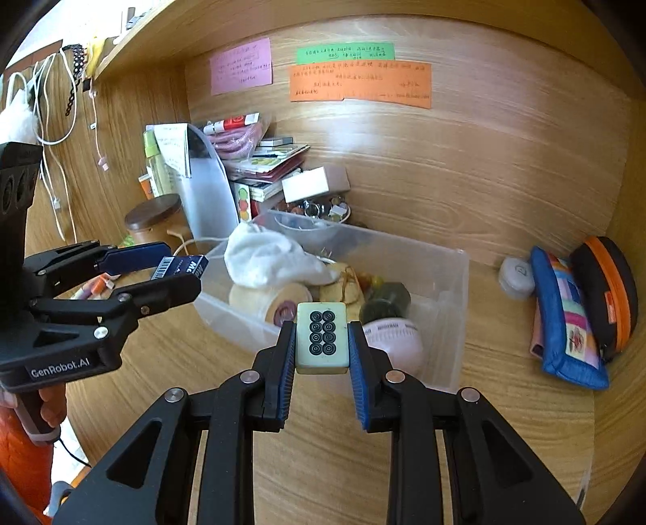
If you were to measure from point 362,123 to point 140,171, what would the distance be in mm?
407

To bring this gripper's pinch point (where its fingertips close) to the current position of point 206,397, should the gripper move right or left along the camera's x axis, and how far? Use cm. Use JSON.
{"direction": "left", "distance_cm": 3.9}

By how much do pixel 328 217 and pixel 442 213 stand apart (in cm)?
16.5

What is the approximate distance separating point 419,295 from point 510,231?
17.5 cm

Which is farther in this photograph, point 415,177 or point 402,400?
point 415,177

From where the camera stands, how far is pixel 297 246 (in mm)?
256

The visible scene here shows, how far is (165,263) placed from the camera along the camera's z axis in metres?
0.147

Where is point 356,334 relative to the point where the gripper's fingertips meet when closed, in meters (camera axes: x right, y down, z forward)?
(0.015, -0.007, -0.022)

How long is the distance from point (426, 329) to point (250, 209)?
0.898 feet

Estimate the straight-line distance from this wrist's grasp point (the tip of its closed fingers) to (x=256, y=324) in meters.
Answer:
0.068

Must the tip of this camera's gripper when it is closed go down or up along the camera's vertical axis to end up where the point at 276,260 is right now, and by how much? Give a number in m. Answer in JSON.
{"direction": "up", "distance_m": 0.044}

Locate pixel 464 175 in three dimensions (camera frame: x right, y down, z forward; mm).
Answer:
(193, -124, 276)

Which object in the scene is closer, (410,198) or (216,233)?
(410,198)

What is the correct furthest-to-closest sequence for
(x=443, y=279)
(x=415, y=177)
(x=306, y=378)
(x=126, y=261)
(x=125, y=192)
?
(x=125, y=192)
(x=415, y=177)
(x=443, y=279)
(x=306, y=378)
(x=126, y=261)

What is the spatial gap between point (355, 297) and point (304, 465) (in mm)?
171

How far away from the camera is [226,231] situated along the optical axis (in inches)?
14.50

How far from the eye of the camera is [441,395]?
2.78 inches

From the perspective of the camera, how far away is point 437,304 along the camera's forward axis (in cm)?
27.0

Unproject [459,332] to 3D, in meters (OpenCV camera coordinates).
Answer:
(0.102, 0.046, 0.156)

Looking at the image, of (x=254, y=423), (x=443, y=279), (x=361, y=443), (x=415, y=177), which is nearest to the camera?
(x=254, y=423)

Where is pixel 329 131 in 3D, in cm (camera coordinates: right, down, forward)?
(1.5, -20.4, 33.0)

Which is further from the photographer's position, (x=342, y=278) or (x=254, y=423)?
(x=342, y=278)

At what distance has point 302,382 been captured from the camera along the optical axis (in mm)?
215

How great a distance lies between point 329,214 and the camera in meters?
0.343

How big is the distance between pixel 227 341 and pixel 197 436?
200mm

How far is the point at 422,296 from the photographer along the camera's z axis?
0.928 ft

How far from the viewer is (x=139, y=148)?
339 millimetres
